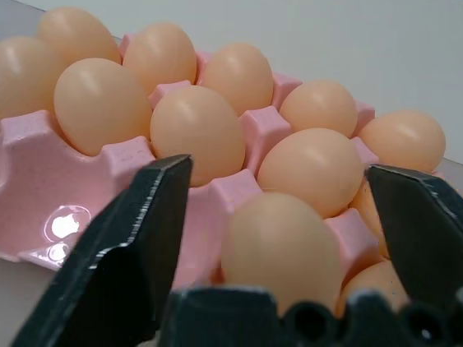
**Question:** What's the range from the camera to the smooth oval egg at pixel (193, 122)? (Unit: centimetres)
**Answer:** 12.9 centimeters

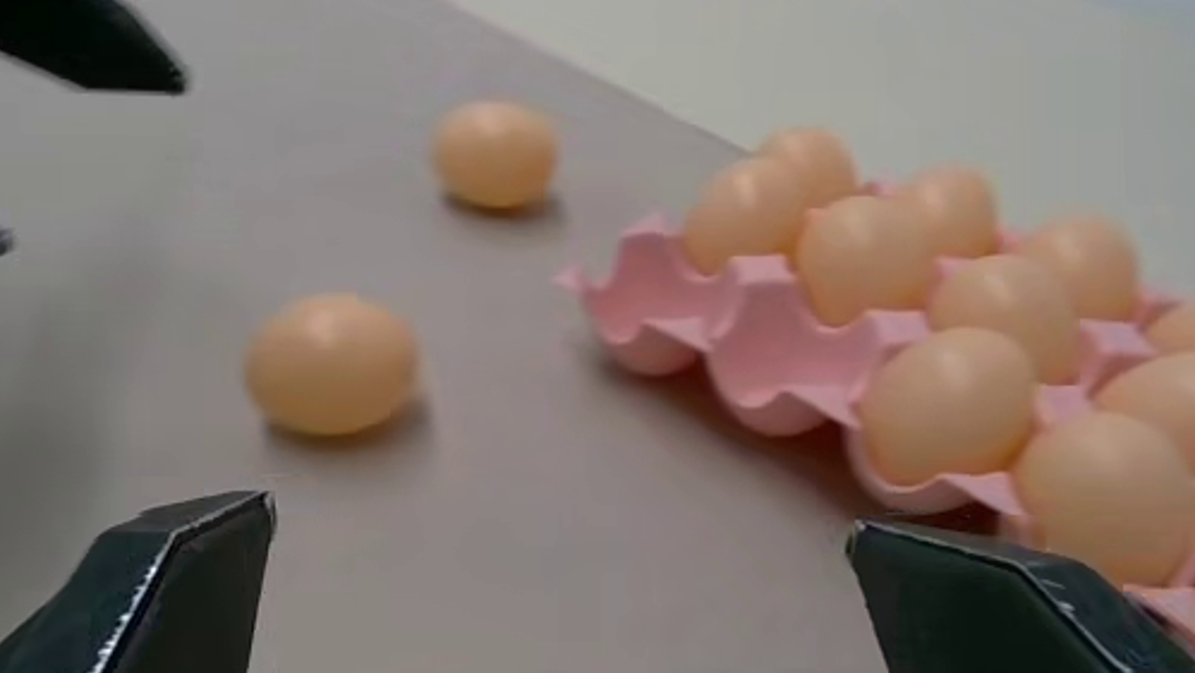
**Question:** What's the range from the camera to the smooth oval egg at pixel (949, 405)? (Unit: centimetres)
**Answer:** 23.2 centimeters

